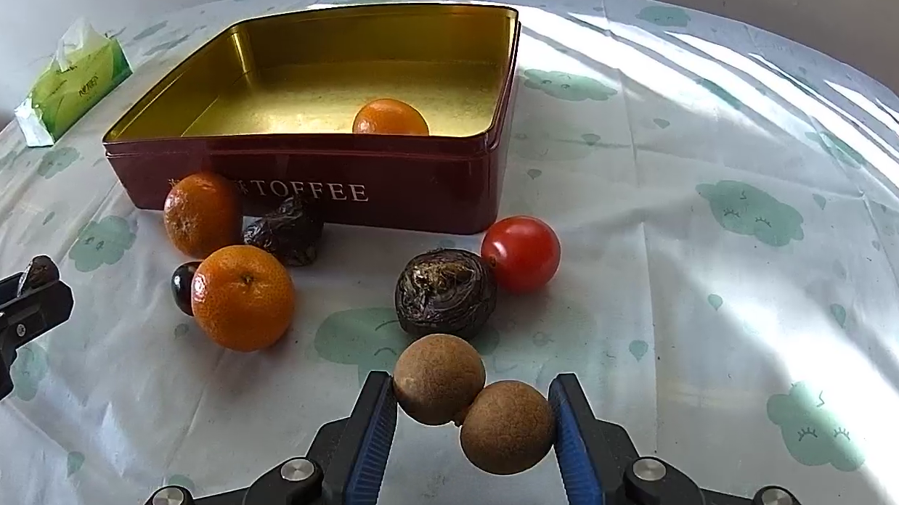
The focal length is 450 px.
Query: Does the width of the red tomato @ 519,247 exceed 0.04m?
Options: No | Yes
Result: No
Query: is the red tomato @ 519,247 farther from the camera than the small brown fruit @ 507,428 or closer? one word please
Options: closer | farther
Result: farther
Query: Which is true of the small brown fruit @ 507,428 compared with the dark wrinkled fruit @ 446,290: it is farther from the camera, or it is closer to the camera?
Options: farther | closer
Result: closer
Query: Vertically in the image, from the small brown fruit @ 507,428 to the dark wrinkled fruit @ 446,290: up or down?
Options: up | down
Result: up
